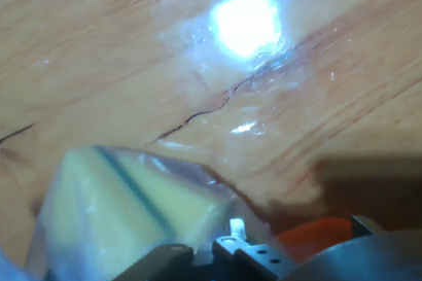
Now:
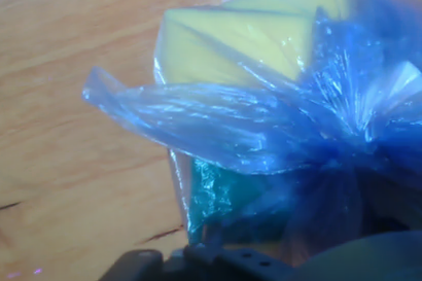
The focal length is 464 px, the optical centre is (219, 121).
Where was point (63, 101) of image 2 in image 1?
[58, 22]
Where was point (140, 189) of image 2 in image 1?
[142, 93]
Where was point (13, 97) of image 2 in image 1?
[12, 26]
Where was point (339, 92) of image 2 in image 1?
out of view
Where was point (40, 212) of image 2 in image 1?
[54, 130]
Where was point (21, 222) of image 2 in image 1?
[37, 142]
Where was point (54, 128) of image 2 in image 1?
[54, 49]
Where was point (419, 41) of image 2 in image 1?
out of view
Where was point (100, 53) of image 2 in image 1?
out of view
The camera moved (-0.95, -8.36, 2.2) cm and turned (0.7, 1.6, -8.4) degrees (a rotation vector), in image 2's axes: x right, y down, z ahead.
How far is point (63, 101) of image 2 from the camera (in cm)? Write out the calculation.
In image 1: (58, 22)
Lens distortion: small
Corrected for the turn = (58, 22) rotated by (-0.7, -1.6, 8.4) degrees = (60, 3)
Shift in y = 3 - 101 = -98 px
Pixels from centre = 3 - 121 = -118 px
Depth = (focal length · move down - pixels from centre · move ahead) / shift = (464 · (-8.36) - (-118) · 2.2) / (-98) = (-3879.04 - (-259.6)) / (-98) = -3619.44 / (-98) = 36.9 cm
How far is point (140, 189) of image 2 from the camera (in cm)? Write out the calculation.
In image 1: (142, 93)
Lens distortion: small
Corrected for the turn = (142, 93) rotated by (-0.7, -1.6, 8.4) degrees = (133, 87)
Shift in y = 87 - 189 = -102 px
Pixels from centre = 87 - 121 = -34 px
Depth = (focal length · move down - pixels from centre · move ahead) / shift = (464 · (-8.36) - (-34) · 2.2) / (-102) = (-3879.04 - (-74.8)) / (-102) = -3804.24 / (-102) = 37.3 cm
